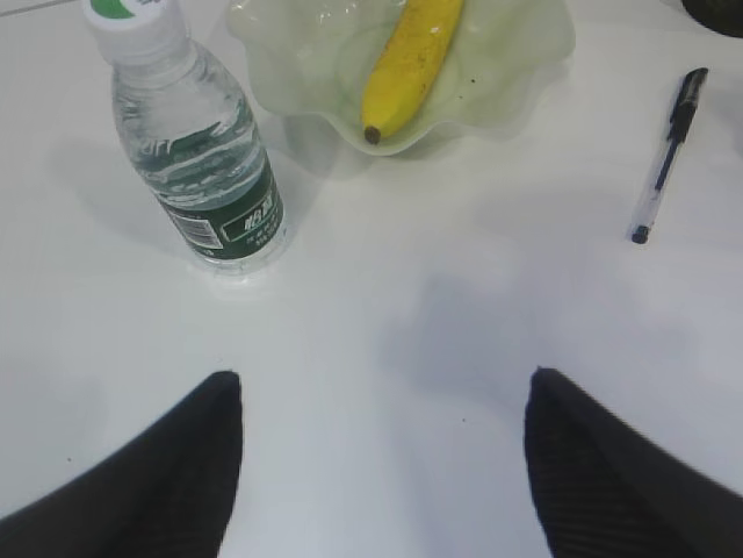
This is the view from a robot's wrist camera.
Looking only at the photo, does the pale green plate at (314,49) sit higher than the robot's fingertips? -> Yes.
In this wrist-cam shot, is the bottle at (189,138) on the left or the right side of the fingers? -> Should be left.
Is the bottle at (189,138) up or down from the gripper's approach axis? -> It's up in the gripper's frame.
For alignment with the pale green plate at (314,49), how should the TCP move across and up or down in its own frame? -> It's 4.7 centimeters left and 6.6 centimeters up.
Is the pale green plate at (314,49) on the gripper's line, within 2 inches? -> no
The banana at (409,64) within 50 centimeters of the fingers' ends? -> yes
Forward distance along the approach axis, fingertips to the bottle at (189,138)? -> It's 13.8 centimeters.
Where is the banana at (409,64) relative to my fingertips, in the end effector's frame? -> It's 1.9 centimeters right, 5.8 centimeters up and 28.6 centimeters forward.
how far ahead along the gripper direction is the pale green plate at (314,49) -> Still 34.3 centimeters.
